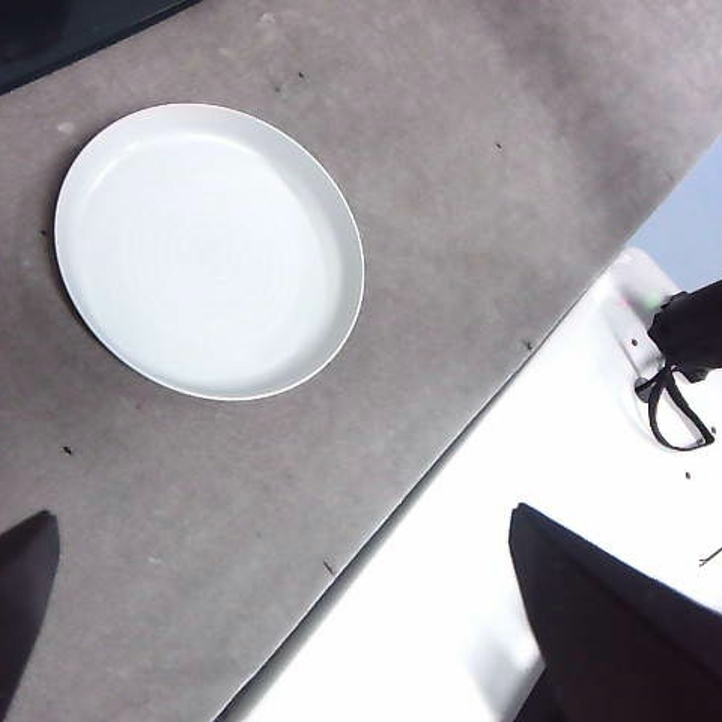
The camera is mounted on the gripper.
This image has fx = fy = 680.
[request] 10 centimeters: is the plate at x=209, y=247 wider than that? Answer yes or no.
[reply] Yes.
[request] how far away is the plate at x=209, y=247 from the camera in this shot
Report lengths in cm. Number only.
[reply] 41.5
